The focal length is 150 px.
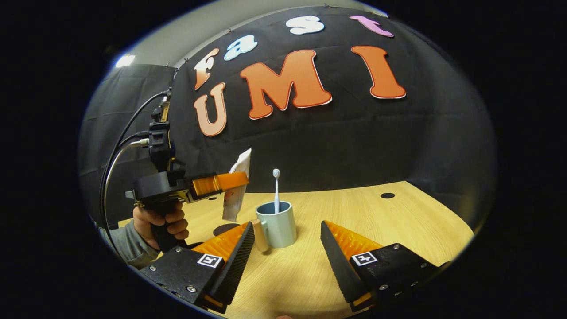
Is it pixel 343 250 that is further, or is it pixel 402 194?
pixel 402 194

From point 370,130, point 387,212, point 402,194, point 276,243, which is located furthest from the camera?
point 370,130

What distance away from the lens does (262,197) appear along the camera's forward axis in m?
0.644

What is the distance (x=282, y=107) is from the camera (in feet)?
1.728

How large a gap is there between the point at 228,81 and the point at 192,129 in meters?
0.412

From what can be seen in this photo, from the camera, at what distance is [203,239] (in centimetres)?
29.1

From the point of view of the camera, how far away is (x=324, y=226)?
0.136 m

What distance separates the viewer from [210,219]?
1.423 ft

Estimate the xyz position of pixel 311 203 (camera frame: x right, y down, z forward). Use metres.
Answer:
(0.097, 0.164, 0.497)

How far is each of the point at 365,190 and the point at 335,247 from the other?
1.597ft

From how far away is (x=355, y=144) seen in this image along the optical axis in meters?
0.483

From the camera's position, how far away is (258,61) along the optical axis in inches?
18.91

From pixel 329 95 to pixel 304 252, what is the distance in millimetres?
535

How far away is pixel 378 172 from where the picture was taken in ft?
1.589

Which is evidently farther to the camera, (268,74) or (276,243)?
(268,74)

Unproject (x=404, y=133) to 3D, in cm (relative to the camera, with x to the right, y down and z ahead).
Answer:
(44.3, -12.9, 37.9)

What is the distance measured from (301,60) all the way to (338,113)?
0.931 ft

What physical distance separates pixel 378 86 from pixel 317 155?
1.304ft

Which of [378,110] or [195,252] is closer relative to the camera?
[195,252]

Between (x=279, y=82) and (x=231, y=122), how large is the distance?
0.315 meters

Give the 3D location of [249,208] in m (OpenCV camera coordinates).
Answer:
(-0.137, 0.199, 0.527)

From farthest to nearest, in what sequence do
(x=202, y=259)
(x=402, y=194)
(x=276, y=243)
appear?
(x=402, y=194) > (x=276, y=243) > (x=202, y=259)

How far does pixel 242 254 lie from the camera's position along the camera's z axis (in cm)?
9.4
